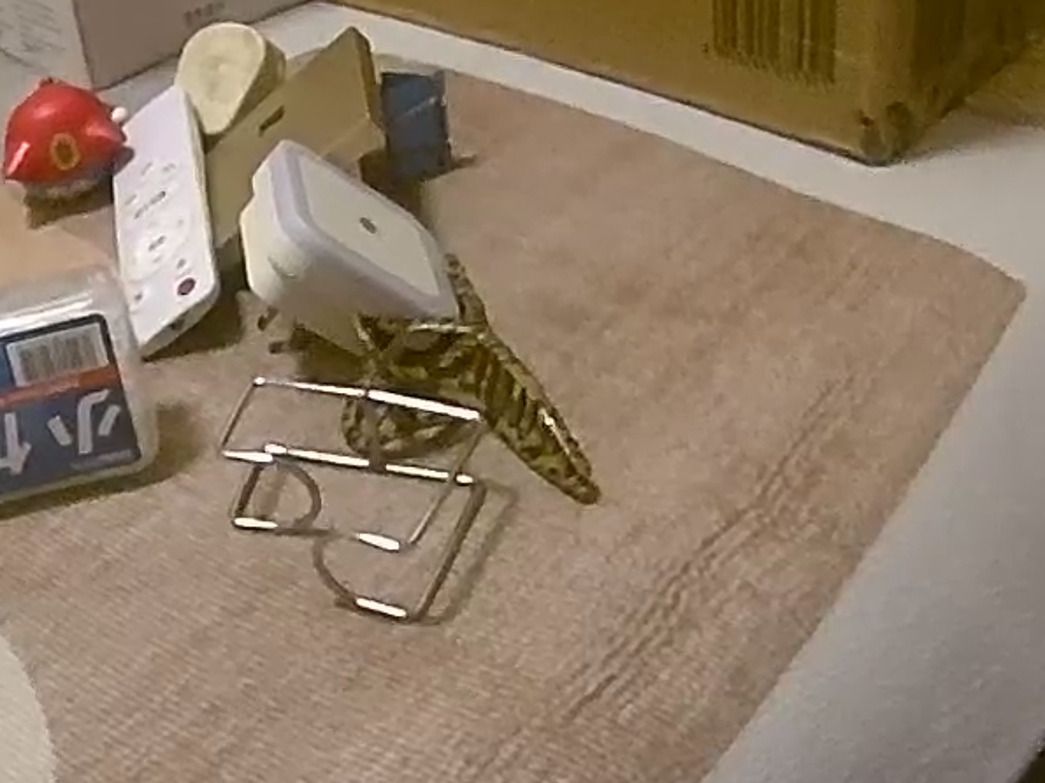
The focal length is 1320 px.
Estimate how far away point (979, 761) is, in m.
0.336
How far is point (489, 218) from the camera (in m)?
0.461
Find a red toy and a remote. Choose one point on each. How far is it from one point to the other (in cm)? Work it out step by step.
Red toy: at (60, 134), depth ≈ 47.6 cm
Remote: at (167, 260), depth ≈ 42.7 cm
Offset across the image ≈ 8.0 cm
Depth offset = 47.6 − 42.7 = 4.9 cm
Straight-line distance = √(offset across the image² + depth offset²) = √(8.0² + 4.9²) = 9.4 cm
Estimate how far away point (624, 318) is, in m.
0.411
